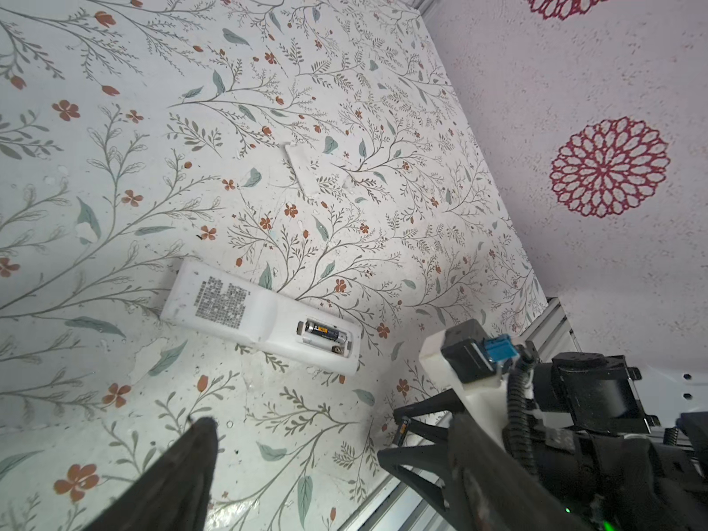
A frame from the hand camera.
Quick sanity check: the spot at x=595, y=276 more than 18 inches out from the camera? Return a boolean. -> True
distance from camera to the spot at x=653, y=471? -> ~7.6 inches
Is the spot at x=15, y=175 nearer the camera than the spot at x=517, y=282, or is it the reverse? -> The spot at x=15, y=175
How far into the scene is the spot at x=12, y=155, counting from the camera? -> ~7.6 inches
Distance from the spot at x=12, y=155 to the spot at x=594, y=30? -> ~33.1 inches
Distance of the spot at x=594, y=30 from the lens? -> ~22.3 inches
Estimate the camera's range to the spot at x=60, y=248. -> ~7.7 inches
